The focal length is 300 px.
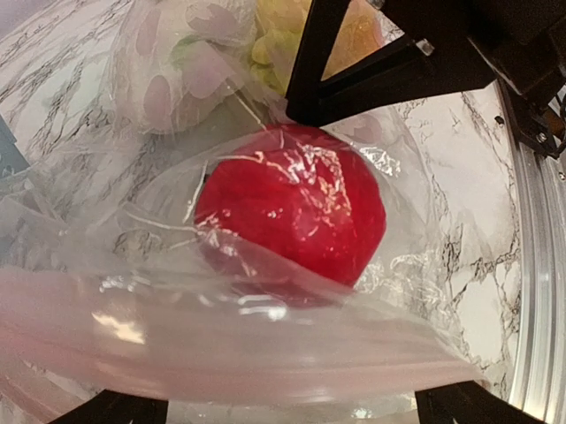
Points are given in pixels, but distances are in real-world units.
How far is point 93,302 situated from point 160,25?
15.1 centimetres

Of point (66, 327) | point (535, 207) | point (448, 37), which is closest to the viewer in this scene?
point (448, 37)

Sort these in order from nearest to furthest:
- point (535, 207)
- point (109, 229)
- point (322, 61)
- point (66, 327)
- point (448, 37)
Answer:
point (448, 37) < point (322, 61) < point (66, 327) < point (109, 229) < point (535, 207)

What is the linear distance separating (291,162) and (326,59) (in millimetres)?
39

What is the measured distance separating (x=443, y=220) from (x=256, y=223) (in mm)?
140

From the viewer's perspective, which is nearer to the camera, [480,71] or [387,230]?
[480,71]

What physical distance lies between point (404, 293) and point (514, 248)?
107 mm

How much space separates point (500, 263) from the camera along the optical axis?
171 millimetres

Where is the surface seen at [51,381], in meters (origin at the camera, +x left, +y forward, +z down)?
(0.127, 0.109, 0.088)

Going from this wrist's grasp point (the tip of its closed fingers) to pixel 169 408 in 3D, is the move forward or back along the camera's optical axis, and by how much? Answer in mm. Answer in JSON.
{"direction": "forward", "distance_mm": 23}

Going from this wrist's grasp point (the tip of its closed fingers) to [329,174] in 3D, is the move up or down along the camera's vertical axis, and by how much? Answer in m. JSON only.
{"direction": "up", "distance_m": 0.068}

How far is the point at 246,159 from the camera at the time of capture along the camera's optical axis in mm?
107

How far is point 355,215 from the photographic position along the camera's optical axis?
0.102m

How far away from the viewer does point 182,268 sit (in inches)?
5.80

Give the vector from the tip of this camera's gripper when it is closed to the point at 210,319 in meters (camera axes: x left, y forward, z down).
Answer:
(0.039, 0.044, -0.004)

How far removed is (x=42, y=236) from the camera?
145 mm

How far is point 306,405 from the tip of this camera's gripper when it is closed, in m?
0.049

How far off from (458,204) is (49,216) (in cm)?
27.8

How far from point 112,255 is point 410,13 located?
17.4cm

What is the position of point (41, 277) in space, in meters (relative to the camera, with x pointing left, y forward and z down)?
(0.147, 0.133, 0.035)

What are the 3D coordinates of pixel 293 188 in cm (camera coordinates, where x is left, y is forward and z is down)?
(-0.2, 10.1, -1.0)

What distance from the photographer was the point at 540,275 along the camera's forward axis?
17.0 centimetres

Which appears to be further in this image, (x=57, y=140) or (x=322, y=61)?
(x=57, y=140)

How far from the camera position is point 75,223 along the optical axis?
0.498 feet

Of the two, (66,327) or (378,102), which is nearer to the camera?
(378,102)

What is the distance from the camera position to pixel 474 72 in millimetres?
73

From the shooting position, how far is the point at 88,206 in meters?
0.158
